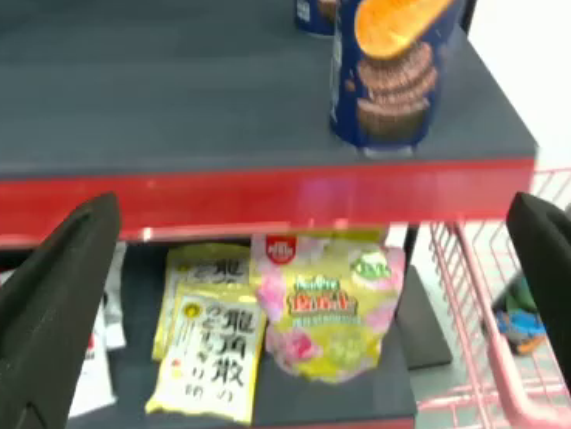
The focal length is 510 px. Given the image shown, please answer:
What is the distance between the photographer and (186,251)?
773 millimetres

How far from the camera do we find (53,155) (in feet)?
1.044

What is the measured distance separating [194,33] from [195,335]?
1.268ft

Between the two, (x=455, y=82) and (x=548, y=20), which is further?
(x=548, y=20)

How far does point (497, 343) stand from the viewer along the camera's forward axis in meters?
0.455

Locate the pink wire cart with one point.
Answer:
[522, 404]

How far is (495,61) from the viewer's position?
2.226 m

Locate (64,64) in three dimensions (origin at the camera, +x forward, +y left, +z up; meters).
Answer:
(0.408, 0.178, 0.120)

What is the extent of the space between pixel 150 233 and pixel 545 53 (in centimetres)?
242.2

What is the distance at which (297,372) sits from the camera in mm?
647

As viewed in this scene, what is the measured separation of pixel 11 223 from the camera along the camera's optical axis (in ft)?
1.019

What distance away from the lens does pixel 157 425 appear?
60.9 cm

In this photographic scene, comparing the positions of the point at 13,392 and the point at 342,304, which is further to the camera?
the point at 342,304

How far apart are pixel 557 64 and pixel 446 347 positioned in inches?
62.97

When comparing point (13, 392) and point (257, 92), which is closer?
point (13, 392)

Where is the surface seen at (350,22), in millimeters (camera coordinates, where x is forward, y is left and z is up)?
(269, -34, 100)

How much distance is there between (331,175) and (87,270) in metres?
0.226

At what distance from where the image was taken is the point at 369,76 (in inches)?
11.07
